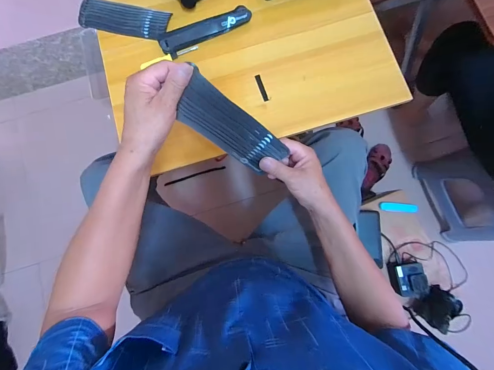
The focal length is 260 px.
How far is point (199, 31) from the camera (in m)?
0.55
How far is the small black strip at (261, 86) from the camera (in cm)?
54.6
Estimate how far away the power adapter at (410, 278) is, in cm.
68.1
